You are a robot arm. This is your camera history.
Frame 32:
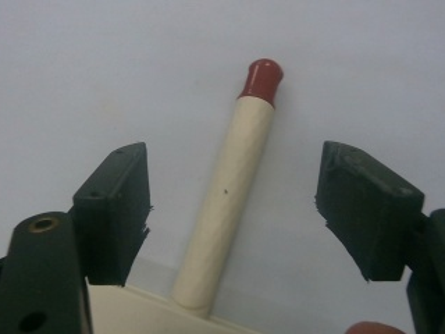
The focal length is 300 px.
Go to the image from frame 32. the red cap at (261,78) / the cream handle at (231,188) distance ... 7.2 cm
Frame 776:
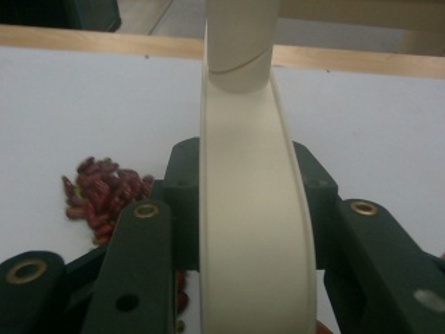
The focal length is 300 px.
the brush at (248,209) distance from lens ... 6.6 cm
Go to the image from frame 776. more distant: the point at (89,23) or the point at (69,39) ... the point at (89,23)
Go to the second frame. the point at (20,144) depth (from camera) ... 23.1 cm
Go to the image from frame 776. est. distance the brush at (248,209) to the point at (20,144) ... 23.3 cm
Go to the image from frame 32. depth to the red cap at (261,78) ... 18.8 cm
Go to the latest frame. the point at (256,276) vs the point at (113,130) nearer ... the point at (256,276)
